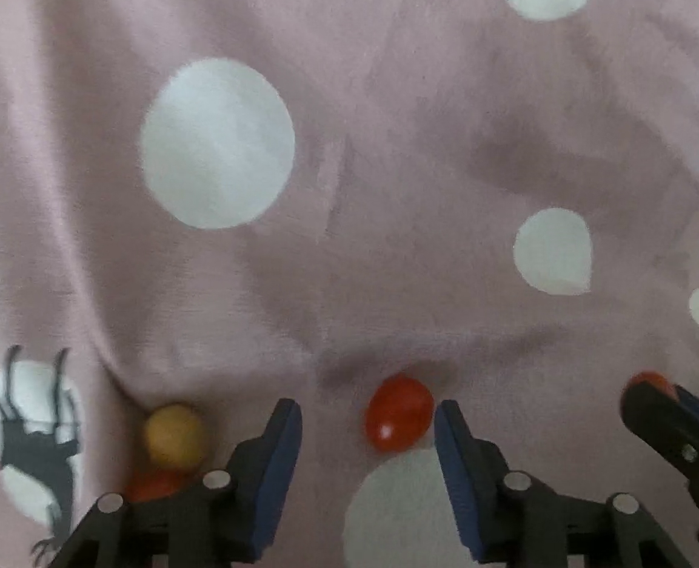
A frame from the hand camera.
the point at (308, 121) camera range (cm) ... 15.1
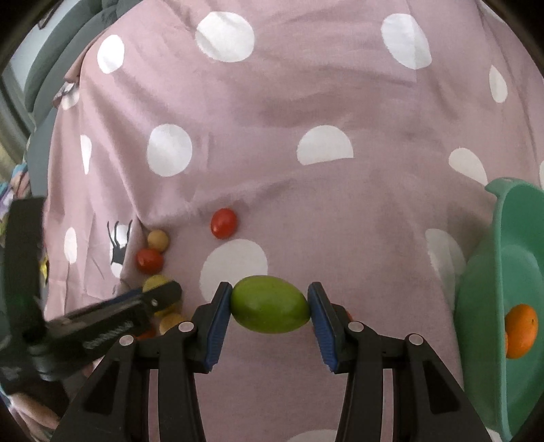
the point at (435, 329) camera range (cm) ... 9.2
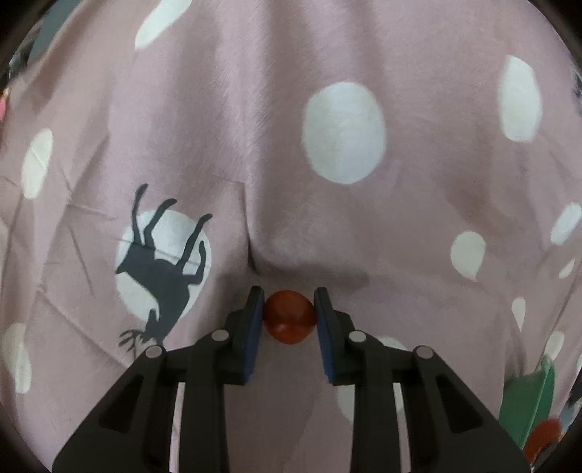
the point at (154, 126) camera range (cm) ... 10.3
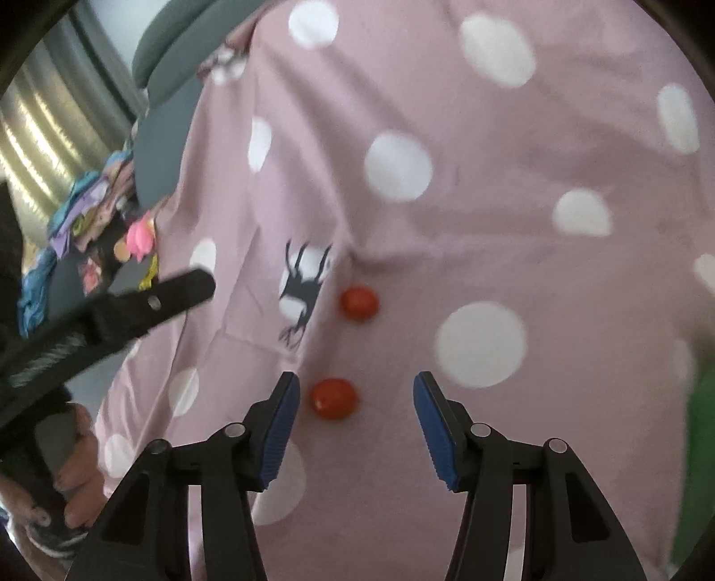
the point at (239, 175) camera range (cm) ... 30.8
